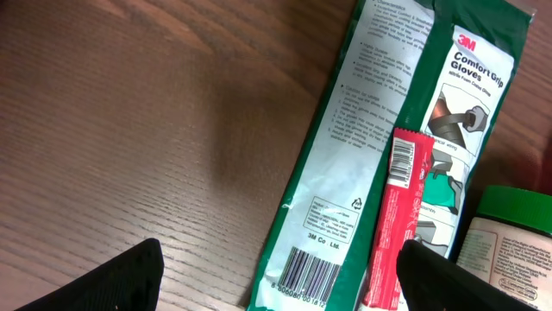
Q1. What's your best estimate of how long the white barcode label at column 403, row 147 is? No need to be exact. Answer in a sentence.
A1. In the real world, the longest dimension of the white barcode label at column 403, row 147 is about 3 cm.

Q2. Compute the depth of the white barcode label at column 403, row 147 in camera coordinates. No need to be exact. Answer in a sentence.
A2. The distance between the lens and the white barcode label at column 403, row 147 is 19 cm.

